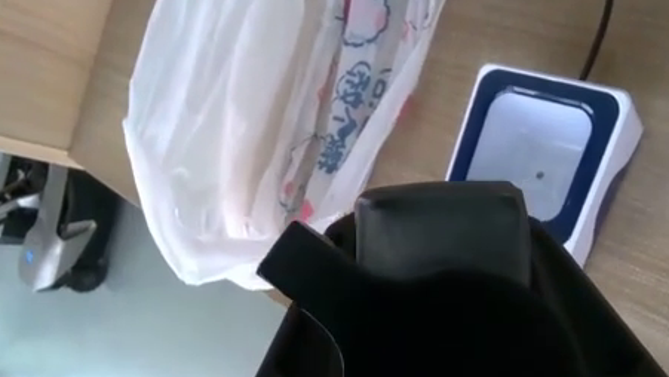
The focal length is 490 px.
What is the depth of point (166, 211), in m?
0.358
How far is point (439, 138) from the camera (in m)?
0.389
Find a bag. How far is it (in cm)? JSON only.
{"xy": [275, 79], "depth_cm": 44.2}
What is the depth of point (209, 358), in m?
1.553
